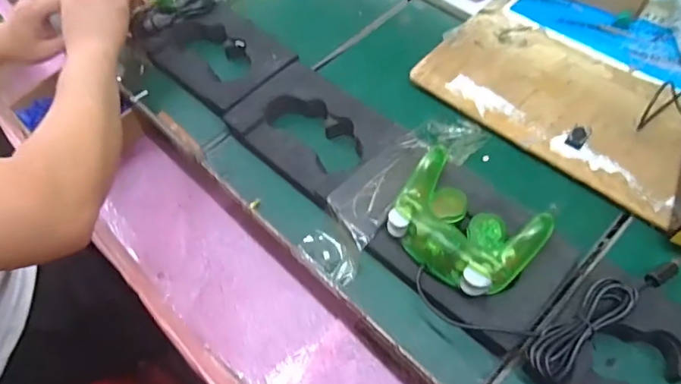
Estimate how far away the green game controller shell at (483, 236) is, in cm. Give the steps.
Endpoints: (402, 189), (528, 265)
Physical span ≈ 13.9 cm
Span in the image = √((528 − 402)² + (265 − 189)²) = 147 px
Focal length ≈ 490 px
Distance from the camera = focal length × physical span / span in the image = 490 × 13.9 / 147 = 46.3 cm
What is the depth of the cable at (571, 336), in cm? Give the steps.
Endpoints: (537, 372), (625, 284)
Physical span ≈ 10.5 cm
Span in the image = √((625 − 537)² + (372 − 284)²) = 124 px
Distance from the camera = focal length × physical span / span in the image = 490 × 10.5 / 124 = 41.5 cm
